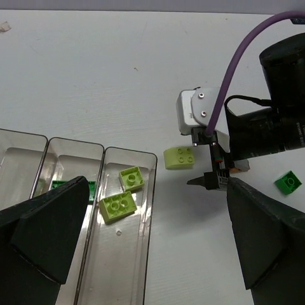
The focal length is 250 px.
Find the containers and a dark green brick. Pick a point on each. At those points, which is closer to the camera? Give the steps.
Containers: pixel (129, 153), depth ~ 38.1 cm
Dark green brick: pixel (288, 183), depth ~ 45.2 cm
Comparison: 38.1 < 45.2
Closer: containers
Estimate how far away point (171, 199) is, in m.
0.415
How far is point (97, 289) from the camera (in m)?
0.342
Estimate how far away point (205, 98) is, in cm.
24.7
